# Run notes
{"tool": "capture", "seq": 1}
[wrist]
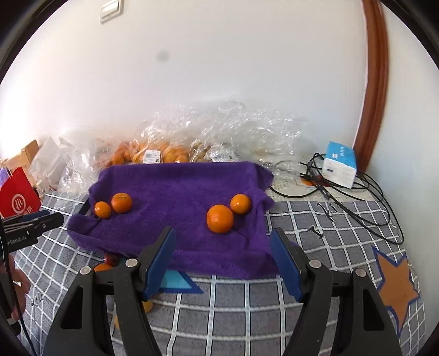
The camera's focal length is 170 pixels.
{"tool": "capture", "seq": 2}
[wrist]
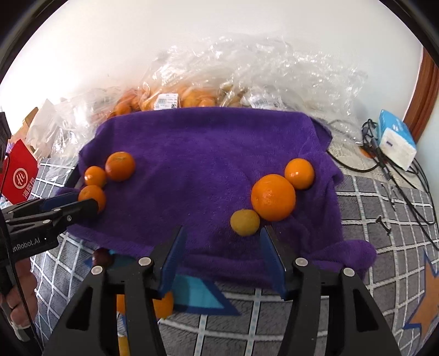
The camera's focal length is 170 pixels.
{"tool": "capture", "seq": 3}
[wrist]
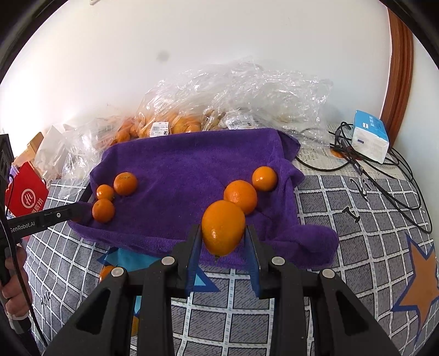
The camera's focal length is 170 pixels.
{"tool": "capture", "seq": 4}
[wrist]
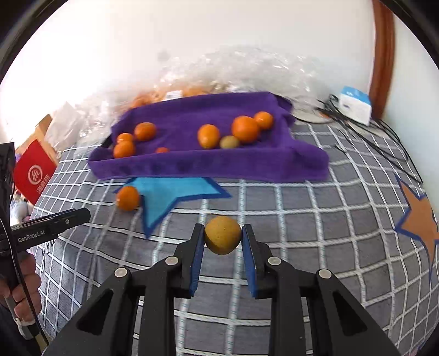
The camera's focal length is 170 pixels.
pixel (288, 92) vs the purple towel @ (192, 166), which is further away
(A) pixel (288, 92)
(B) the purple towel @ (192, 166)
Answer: A
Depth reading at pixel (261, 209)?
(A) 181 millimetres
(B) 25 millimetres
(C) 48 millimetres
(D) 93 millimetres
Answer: A
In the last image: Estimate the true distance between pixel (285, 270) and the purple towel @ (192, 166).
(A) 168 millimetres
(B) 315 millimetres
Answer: A
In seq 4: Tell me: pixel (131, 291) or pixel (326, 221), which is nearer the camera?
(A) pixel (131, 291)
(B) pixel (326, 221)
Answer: A
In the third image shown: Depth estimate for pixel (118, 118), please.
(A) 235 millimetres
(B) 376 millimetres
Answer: B
